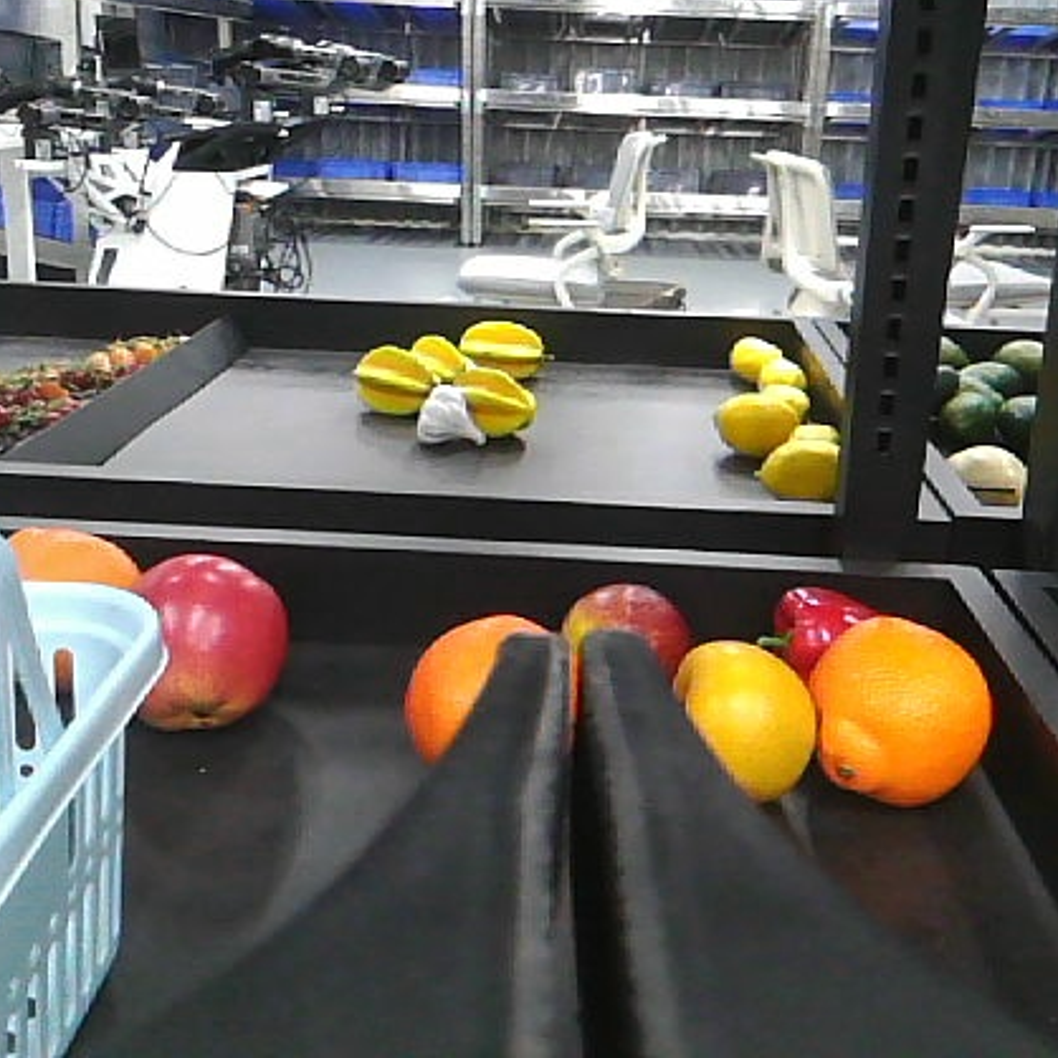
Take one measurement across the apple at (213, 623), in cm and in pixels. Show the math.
True span ≈ 9.4 cm
Endpoints: (209, 556), (219, 725)
Apparent span = √((219 - 209)² + (725 - 556)²) = 169 px
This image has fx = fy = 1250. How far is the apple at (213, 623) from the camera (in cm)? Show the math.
Depth = focal length × true span / apparent span = 1250 × 9.4 / 169 = 69.5 cm
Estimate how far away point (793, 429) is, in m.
1.214
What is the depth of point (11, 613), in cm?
37.5
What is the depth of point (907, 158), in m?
0.773
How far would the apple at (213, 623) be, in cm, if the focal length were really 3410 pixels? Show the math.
Depth = focal length × true span / apparent span = 3410 × 9.4 / 169 = 189.7 cm
